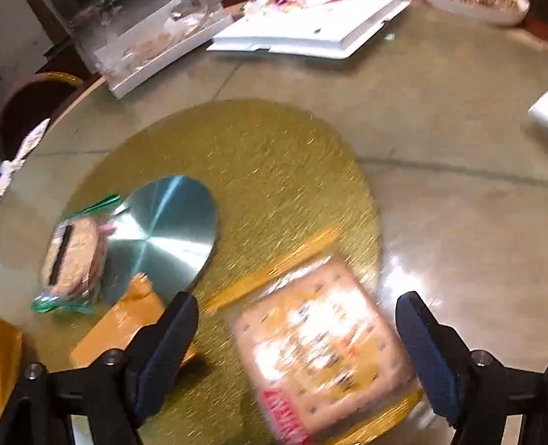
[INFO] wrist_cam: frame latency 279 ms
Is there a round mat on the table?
Yes, there is a round mat on the table.
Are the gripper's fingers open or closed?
Open
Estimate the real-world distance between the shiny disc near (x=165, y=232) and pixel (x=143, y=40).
354 millimetres
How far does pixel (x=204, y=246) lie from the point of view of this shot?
201 millimetres
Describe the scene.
A black two-fingered gripper reaches over a tabletop with a round gold-coloured mat. On and around the mat are wrapped snack packs, a small orange item and a shiny metallic disc. A clear container and some white flat items sit further back.
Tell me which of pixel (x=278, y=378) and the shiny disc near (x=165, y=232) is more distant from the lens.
The shiny disc near (x=165, y=232)
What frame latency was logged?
The logged frame latency was 279 ms.
